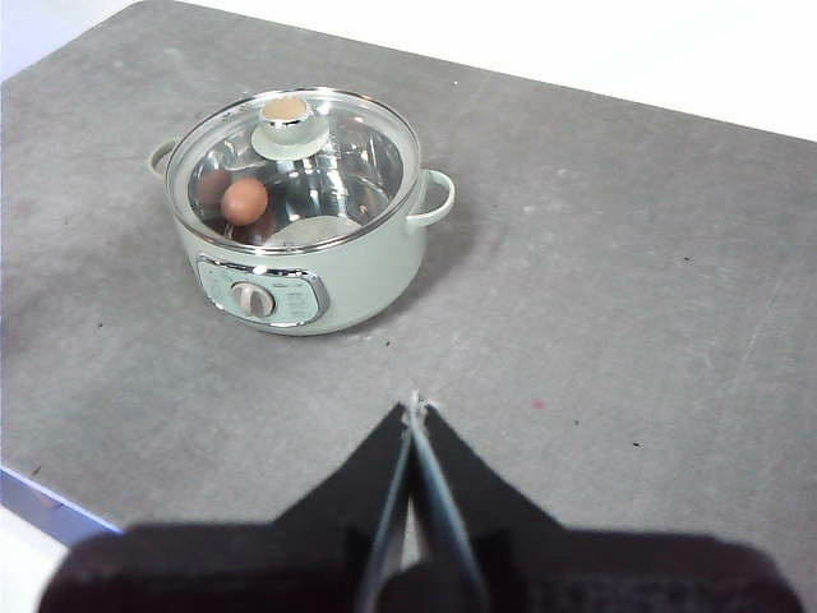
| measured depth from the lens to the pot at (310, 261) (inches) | 19 |
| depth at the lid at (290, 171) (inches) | 24 |
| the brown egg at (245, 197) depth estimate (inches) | 23 |
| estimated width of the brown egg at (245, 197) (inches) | 2 |
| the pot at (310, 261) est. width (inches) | 9 |
